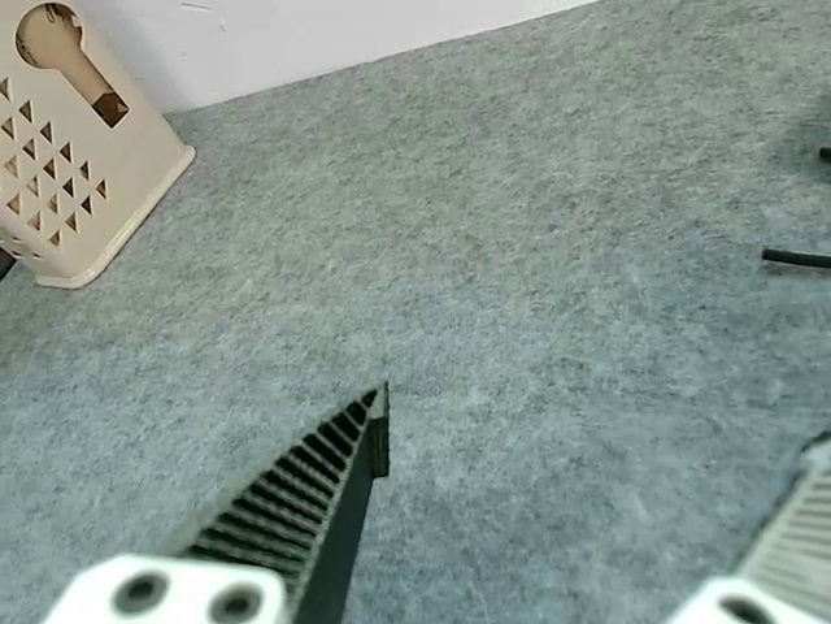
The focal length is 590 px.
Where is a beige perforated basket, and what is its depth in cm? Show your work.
Pixel: (65, 144)
Opposite edges: (98, 33), (98, 276)
Size in the image = 276 − 33 = 243 px
True size ≈ 15.5 cm
Depth = focal length × true size ÷ size in the image = 590 × 15.5 ÷ 243 = 37.6 cm
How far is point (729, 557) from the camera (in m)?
0.157
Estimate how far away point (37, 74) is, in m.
0.346
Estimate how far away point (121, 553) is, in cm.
23.6
